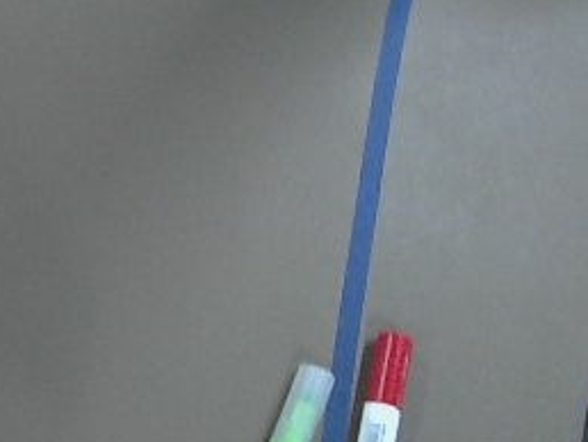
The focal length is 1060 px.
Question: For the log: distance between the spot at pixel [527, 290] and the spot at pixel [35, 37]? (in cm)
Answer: ~24.4 centimetres

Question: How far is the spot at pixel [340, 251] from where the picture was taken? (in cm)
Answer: Roughly 46.7 centimetres.

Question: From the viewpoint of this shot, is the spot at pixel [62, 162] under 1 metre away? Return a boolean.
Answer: True

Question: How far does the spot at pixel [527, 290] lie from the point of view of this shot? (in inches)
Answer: The camera is 19.0 inches from the spot at pixel [527, 290].

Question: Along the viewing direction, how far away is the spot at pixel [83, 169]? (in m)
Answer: About 0.448 metres.

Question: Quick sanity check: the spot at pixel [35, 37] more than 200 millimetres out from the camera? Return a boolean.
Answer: True

